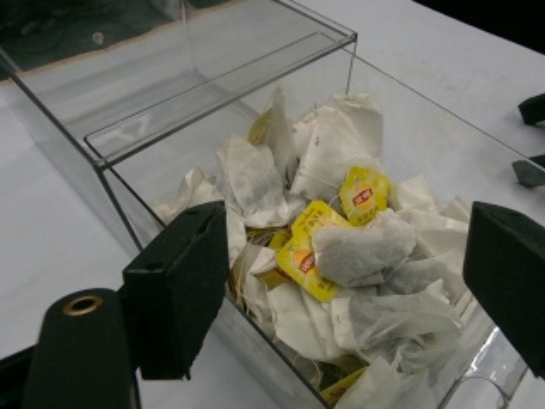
<question>Give me the width of the tea bags near 360,256, please.
(a) 51 mm (b) 28 mm (c) 92 mm</question>
<answer>b</answer>
<question>How big is the tea bags near 360,256 along its longest side?
(a) 49 mm (b) 72 mm (c) 34 mm</question>
<answer>a</answer>
